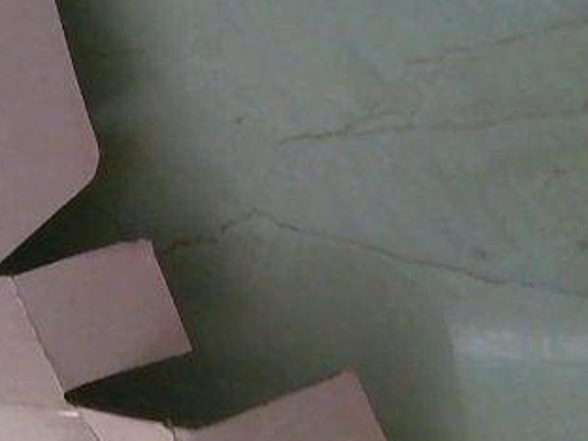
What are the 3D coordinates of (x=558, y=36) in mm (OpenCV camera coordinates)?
(33, -23, 99)

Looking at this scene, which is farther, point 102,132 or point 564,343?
point 102,132

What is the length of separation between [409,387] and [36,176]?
78 millimetres

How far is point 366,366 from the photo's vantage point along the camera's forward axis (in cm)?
13.7

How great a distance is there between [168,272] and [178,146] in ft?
0.100

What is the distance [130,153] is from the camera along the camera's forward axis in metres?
0.150

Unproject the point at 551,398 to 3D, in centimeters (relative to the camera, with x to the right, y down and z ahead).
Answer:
(4.0, 2.8, 11.9)

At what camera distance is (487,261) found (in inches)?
4.57

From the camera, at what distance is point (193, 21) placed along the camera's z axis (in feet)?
0.422

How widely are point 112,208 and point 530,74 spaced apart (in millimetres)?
93

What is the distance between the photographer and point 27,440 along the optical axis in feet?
0.528

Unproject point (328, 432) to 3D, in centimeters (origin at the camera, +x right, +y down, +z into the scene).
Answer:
(0.6, 3.6, 12.6)

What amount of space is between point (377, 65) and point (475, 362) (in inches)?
1.99

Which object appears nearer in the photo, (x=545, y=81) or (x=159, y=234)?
(x=545, y=81)

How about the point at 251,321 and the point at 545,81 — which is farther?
the point at 251,321

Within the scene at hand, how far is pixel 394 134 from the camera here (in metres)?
0.116

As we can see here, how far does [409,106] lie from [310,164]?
0.83 inches

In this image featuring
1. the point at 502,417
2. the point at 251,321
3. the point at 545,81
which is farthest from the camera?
the point at 251,321

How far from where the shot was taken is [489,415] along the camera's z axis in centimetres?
12.7

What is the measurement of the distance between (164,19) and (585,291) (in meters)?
0.082

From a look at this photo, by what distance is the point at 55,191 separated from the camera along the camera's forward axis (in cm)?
13.4

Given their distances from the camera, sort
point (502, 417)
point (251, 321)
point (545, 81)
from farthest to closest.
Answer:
point (251, 321)
point (502, 417)
point (545, 81)

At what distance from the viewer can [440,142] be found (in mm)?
113
